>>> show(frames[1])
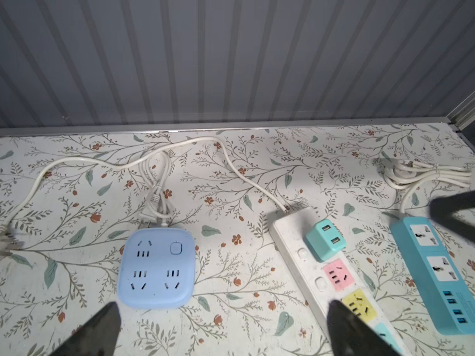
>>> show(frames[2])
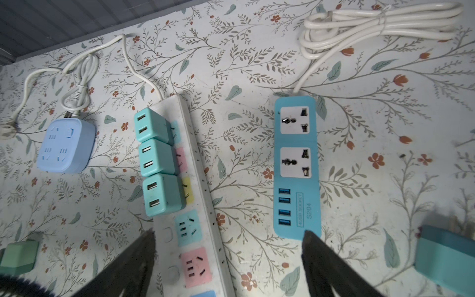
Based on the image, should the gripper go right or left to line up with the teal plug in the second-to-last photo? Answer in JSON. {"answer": "right"}
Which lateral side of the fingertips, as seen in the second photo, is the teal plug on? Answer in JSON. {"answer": "left"}
